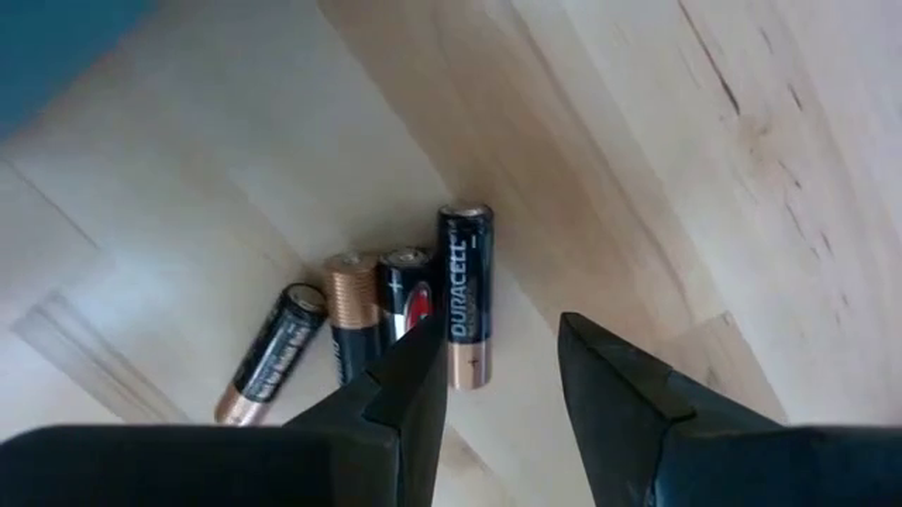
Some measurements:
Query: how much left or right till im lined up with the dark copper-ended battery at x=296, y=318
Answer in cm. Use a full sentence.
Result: The left/right displacement of the dark copper-ended battery at x=296, y=318 relative to the tool tip is 5.1 cm to the left.
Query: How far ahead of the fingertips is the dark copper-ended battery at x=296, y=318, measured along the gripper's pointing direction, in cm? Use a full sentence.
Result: Projected onto the approach axis, the distance from the fingertips to the dark copper-ended battery at x=296, y=318 comes to 0.8 cm.
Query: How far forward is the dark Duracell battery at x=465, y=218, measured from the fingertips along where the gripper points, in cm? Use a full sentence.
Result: Measured along the approach axis, the fingertips are short of the dark Duracell battery at x=465, y=218 by 0.5 cm.
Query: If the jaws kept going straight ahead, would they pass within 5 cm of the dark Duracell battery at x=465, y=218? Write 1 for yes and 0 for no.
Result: 1
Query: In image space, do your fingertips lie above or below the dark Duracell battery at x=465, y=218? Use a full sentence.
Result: The fingertips appear below the dark Duracell battery at x=465, y=218 in the frame.
